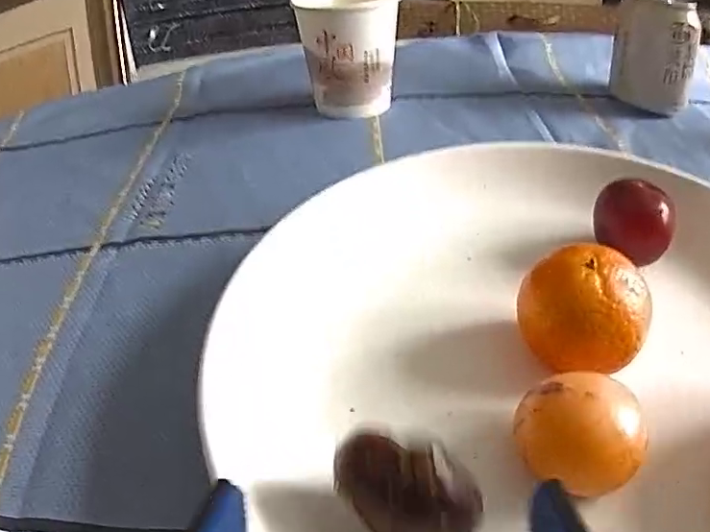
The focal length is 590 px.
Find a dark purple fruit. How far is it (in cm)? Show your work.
Pixel: (407, 503)
Opposite edges: (367, 528), (445, 450)
Span in the image = √((445 − 367)² + (528 − 450)²) = 110 px
True span ≈ 2.7 cm
Depth = focal length × true span ÷ span in the image = 590 × 2.7 ÷ 110 = 14.5 cm
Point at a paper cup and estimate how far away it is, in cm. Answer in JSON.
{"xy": [348, 50], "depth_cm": 34.4}
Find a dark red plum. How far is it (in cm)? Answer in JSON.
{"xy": [633, 220], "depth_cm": 22.6}
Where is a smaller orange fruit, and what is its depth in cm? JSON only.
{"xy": [580, 434], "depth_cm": 15.7}
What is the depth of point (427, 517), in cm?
13.4
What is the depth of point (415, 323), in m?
0.226
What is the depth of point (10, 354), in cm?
23.3
